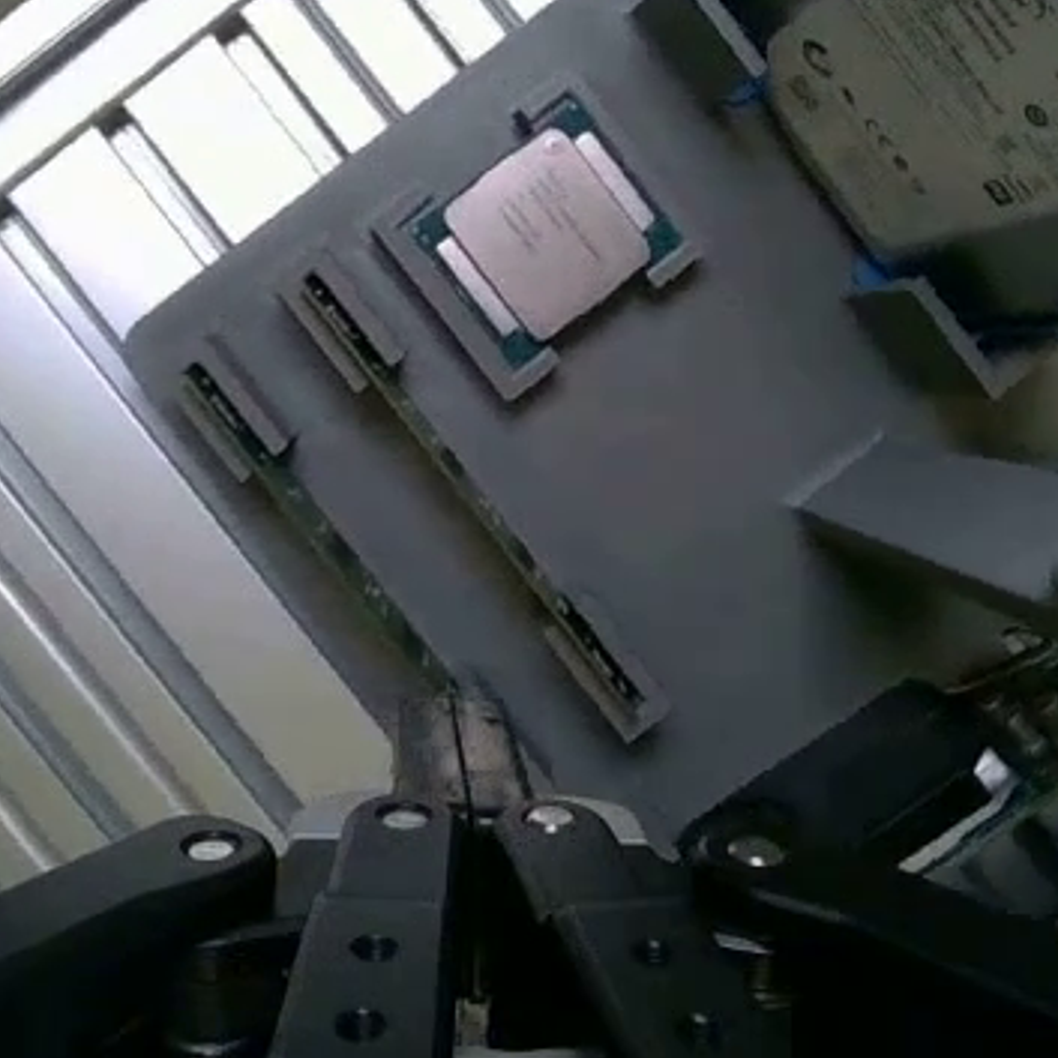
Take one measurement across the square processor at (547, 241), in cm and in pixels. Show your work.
Physical size ≈ 5.2 cm
Edges: (467, 303), (631, 178)
Size in the image = √((631 − 467)² + (303 − 178)²) = 206 px
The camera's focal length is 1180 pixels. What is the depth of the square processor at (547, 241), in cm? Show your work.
Depth = focal length × physical size / size in the image = 1180 × 5.2 / 206 = 29.8 cm
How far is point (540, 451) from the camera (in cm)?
31.2
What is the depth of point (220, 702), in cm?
32.9
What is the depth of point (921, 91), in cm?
23.7
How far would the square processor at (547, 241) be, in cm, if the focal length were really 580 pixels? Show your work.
Depth = focal length × physical size / size in the image = 580 × 5.2 / 206 = 14.6 cm
